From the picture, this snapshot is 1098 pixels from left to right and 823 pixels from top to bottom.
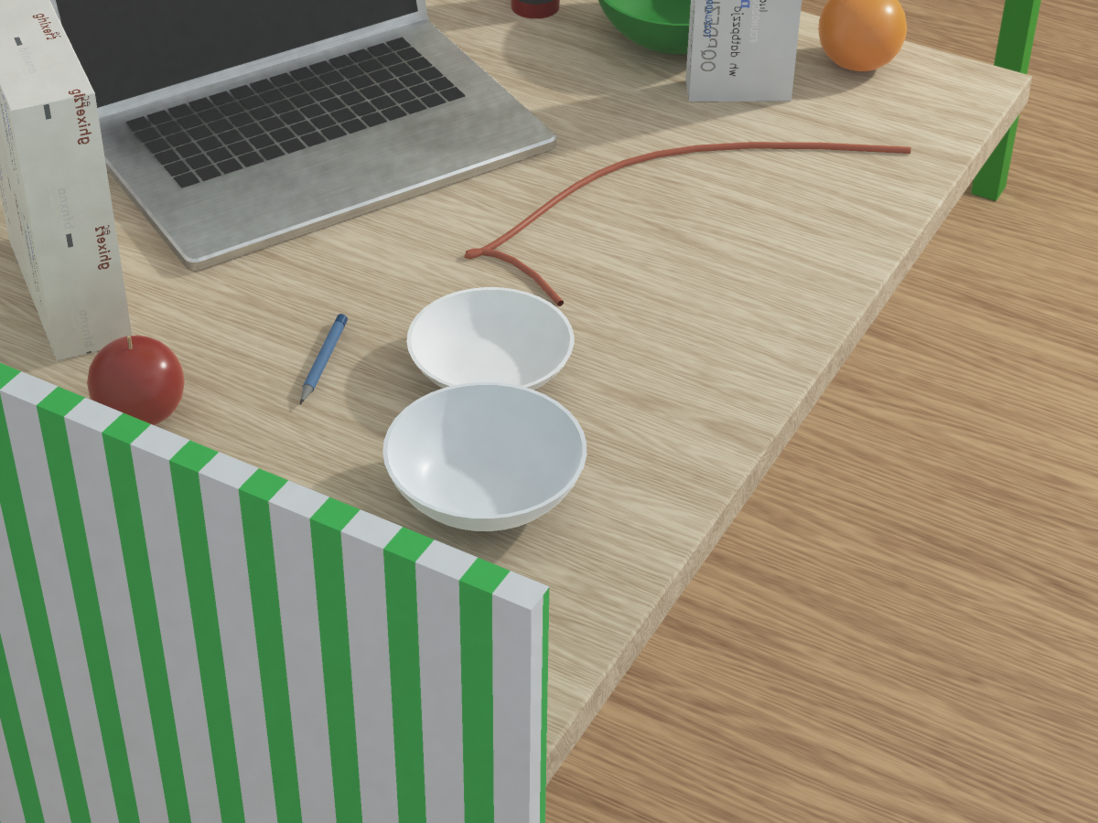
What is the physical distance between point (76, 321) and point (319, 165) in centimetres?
27.8

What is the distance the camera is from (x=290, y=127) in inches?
68.42

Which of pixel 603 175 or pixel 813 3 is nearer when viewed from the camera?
pixel 603 175

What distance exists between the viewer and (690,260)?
162.6cm

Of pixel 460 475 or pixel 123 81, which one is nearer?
pixel 460 475

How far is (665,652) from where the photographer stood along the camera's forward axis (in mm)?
2423

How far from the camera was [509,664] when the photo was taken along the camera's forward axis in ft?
3.77

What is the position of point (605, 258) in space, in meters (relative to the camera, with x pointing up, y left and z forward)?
(0.120, -0.044, 1.627)

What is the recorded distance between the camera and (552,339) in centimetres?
152.9

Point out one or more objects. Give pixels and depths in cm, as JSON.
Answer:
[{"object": "pen", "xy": [323, 356], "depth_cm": 151.9}, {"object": "box", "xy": [57, 184], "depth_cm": 143.1}]

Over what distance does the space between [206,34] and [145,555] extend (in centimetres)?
64.8

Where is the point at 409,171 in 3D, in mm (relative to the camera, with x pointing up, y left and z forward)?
(195, 113, 1692)

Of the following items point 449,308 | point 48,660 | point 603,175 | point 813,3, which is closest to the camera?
point 48,660

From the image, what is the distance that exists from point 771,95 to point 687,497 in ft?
1.66

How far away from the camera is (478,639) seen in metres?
1.15

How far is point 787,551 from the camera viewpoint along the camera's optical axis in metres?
2.55

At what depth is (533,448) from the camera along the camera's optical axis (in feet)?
4.73

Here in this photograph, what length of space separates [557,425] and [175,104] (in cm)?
53.3
